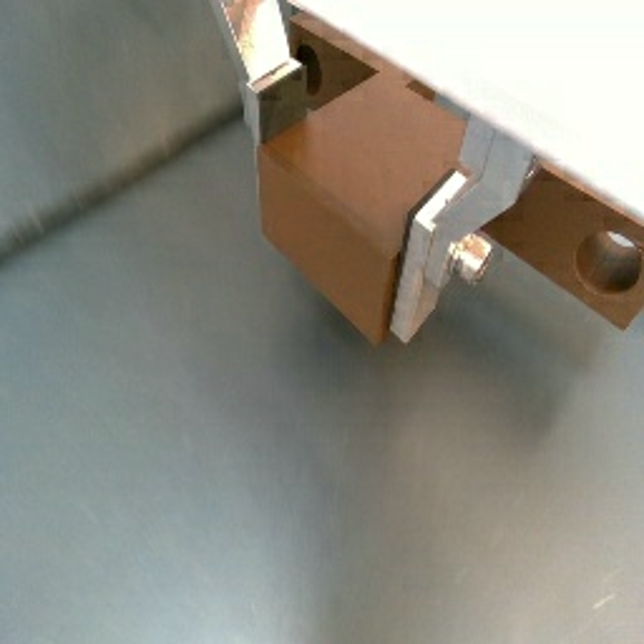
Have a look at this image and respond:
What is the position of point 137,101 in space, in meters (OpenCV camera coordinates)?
(-0.103, -0.097, 0.226)

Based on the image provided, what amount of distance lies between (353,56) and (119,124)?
133 millimetres

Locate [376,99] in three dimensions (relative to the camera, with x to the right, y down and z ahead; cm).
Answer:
(2.7, -7.4, 17.2)

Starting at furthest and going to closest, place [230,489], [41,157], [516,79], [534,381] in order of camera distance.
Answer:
1. [41,157]
2. [534,381]
3. [230,489]
4. [516,79]

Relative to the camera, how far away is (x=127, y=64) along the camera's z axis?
223 mm

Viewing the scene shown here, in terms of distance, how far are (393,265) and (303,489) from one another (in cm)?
6.7

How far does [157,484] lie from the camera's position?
14.1cm

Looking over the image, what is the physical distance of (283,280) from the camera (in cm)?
19.1

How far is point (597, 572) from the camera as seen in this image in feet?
0.417

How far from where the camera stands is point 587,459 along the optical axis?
14.6 centimetres

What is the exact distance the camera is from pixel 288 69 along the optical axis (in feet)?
0.486

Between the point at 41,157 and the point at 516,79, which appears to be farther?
the point at 41,157

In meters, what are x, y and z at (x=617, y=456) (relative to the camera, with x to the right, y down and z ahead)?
(0.114, 0.037, 0.147)

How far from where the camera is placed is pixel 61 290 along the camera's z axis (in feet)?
0.611

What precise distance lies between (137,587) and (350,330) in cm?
10.8

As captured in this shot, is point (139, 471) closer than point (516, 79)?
No

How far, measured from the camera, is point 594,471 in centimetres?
14.4

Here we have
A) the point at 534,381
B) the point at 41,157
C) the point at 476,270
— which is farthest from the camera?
the point at 41,157

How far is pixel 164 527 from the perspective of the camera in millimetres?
133

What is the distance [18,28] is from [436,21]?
22.4 centimetres

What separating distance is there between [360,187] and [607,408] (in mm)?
121

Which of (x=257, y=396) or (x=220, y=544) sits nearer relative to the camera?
(x=220, y=544)

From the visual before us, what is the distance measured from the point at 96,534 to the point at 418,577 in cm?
10.8
